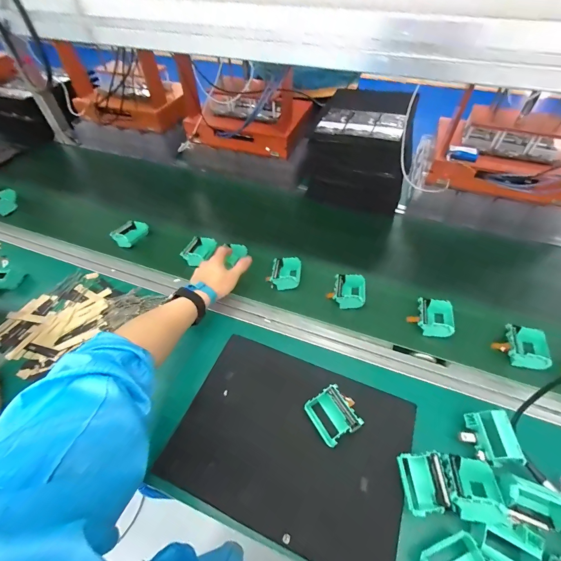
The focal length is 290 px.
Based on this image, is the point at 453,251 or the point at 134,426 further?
the point at 453,251

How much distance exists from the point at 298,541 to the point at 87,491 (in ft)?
0.94

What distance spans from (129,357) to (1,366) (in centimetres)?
39.5

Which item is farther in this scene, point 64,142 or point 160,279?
point 64,142

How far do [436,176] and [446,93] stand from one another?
31.4 centimetres

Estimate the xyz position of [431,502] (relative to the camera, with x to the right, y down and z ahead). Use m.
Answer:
(0.209, 0.309, 0.408)

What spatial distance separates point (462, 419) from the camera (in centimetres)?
46.8

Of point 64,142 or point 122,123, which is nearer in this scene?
point 122,123

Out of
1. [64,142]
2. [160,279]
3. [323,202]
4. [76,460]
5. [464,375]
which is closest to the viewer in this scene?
[76,460]

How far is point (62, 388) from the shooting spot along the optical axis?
31.4 centimetres

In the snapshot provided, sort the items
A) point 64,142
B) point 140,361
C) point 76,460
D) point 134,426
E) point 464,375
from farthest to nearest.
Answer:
point 64,142
point 464,375
point 140,361
point 134,426
point 76,460

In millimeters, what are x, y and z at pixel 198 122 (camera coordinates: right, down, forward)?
(-238, -461, 856)

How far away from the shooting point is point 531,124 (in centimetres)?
67.7

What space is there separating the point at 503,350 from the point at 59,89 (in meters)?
1.42

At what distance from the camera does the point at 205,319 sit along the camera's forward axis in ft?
1.79

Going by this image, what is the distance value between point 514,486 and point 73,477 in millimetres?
499

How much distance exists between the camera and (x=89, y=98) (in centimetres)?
103.1

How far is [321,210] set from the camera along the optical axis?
77.7 centimetres

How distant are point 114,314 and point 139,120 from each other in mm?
705

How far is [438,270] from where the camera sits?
738mm

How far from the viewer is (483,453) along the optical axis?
0.43m

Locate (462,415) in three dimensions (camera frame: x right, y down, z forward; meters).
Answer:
(0.292, 0.217, 0.472)

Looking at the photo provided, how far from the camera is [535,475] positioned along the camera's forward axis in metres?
0.41
